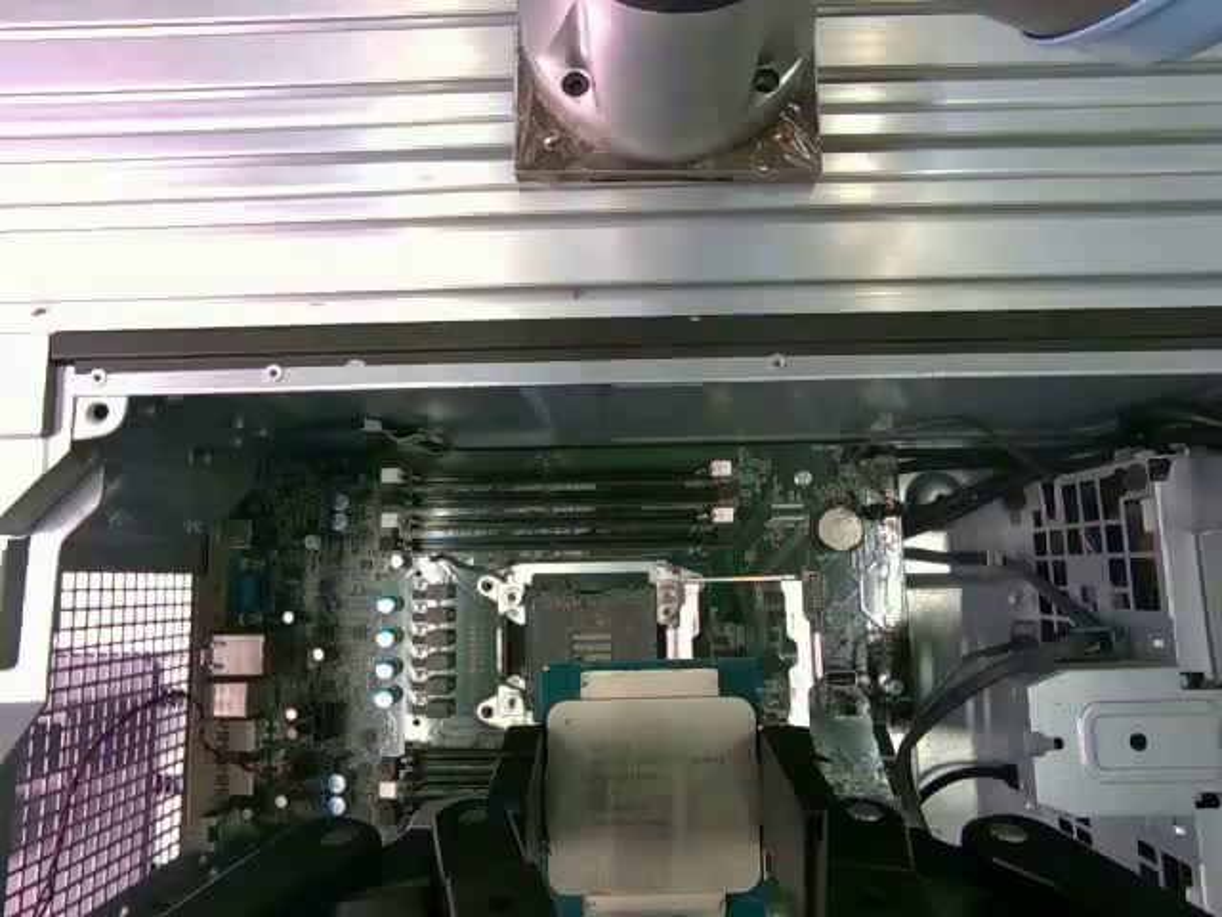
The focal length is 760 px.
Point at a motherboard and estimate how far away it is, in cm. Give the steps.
Position in the image: (405, 587)
Opposite edges: (204, 650), (904, 614)
Span in the image = √((904 - 204)² + (650 - 614)²) = 701 px
Physical span ≈ 30.4 cm
Depth = focal length × physical span / span in the image = 760 × 30.4 / 701 = 33.0 cm
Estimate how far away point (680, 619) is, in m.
0.34
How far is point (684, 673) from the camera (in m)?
0.16
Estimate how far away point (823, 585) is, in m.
0.34
